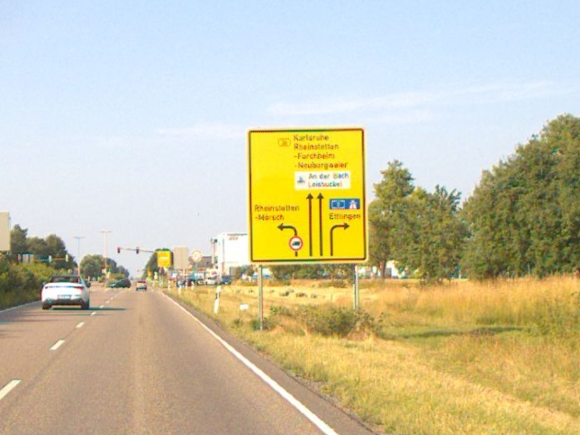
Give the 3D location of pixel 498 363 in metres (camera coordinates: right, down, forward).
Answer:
(3.64, 2.44, 25.80)

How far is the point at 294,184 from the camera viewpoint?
36.7 m

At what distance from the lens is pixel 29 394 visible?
1764cm

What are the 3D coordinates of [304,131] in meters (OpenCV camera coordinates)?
(0.36, -2.06, 36.82)

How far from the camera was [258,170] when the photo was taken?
120 feet

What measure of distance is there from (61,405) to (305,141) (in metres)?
20.9

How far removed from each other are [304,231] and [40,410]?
21.3 meters

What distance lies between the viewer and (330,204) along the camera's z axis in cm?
3681

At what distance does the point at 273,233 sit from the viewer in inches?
1444

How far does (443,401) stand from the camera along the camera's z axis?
1740 centimetres

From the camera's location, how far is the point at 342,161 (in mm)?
36881

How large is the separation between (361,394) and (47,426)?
5869mm

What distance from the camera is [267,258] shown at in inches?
1441

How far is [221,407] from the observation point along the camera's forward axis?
54.2ft

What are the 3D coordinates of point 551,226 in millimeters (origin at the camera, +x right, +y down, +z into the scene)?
(14235, 471, 81131)
